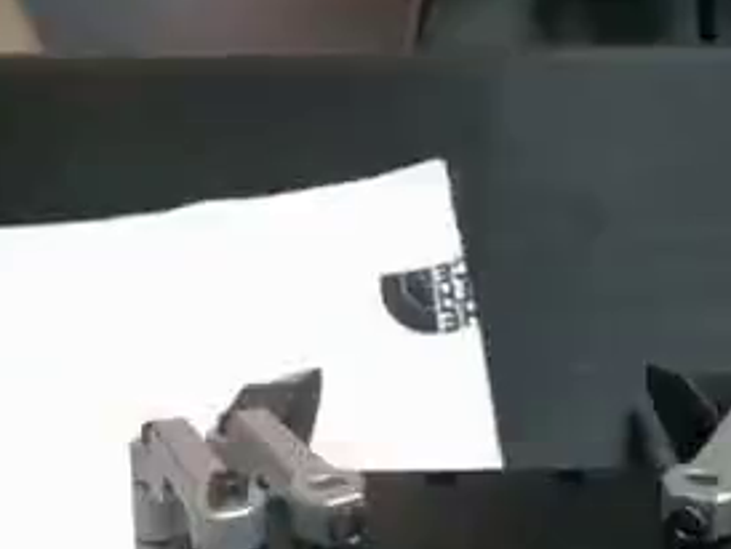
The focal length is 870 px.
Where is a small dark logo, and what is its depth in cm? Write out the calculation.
Pixel: (420, 297)
Opposite edges: (388, 309), (470, 293)
Size in the image = √((470 - 388)² + (309 - 293)²) = 84 px
Physical size ≈ 2.5 cm
Depth = focal length · physical size / size in the image = 870 · 2.5 / 84 = 25.9 cm
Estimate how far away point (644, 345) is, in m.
0.242
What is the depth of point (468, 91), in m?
0.334
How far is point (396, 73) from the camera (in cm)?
34.7
